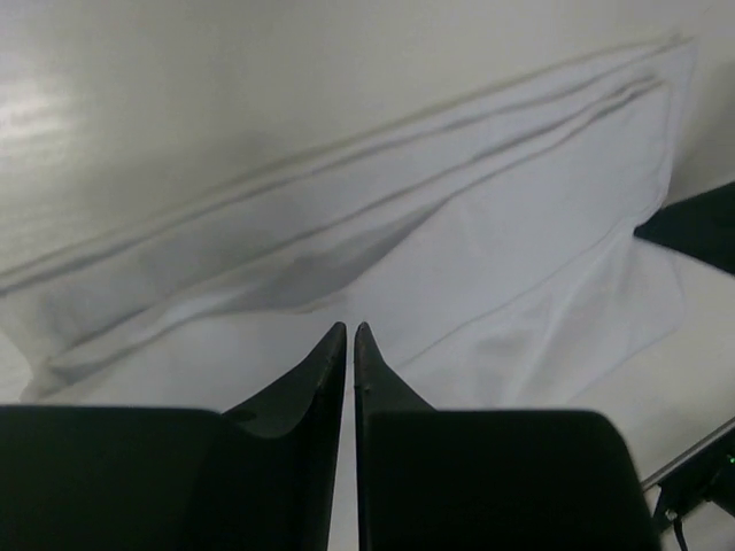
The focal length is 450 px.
Which one is more distant from the lens: point 214,398 or point 306,520? Use a full sentence. -> Between point 214,398 and point 306,520, the object deeper in the scene is point 214,398.
Which one is more distant from the lens: point 675,408 or point 547,193? Use a full sentence. -> Between point 675,408 and point 547,193, the object deeper in the scene is point 675,408.
Which one is more distant from the lens: point 516,220 or point 175,84? Use a full sentence. -> Between point 516,220 and point 175,84, the object deeper in the scene is point 516,220.
